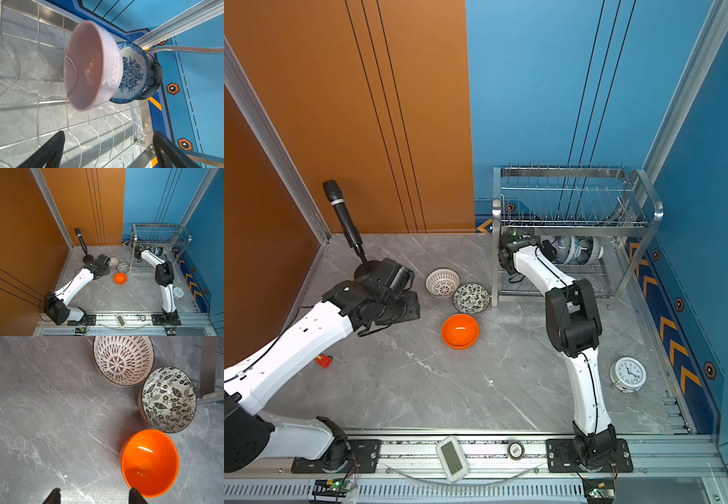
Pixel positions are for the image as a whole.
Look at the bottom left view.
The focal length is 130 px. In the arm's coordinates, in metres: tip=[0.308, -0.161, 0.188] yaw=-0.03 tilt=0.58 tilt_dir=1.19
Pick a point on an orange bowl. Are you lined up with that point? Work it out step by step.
Orange bowl: at (149, 462)
Where the gripper would land: (77, 455)
Offset right in the picture ≈ 0.146 m
Offset up in the picture ≈ -0.017 m
Picture right, in the arm's axes = (cos(yaw), sin(yaw)) = (cos(-0.03), sin(-0.03)) = (1.000, -0.030)
Picture up, in the arm's axes = (-sin(yaw), cos(yaw)) = (0.030, 1.000)
Move = offset right × picture right + offset up × picture up = 0.146 × (1.000, -0.030) + (-0.017) × (0.030, 1.000) = (0.145, -0.021) m
New position = tip + move = (0.308, -0.161) + (0.145, -0.021) = (0.453, -0.182) m
Distance to move = √(0.145² + (-0.021)²) = 0.147 m
Lined up (within 0.02 m)? 0.147 ≥ 0.02, so no
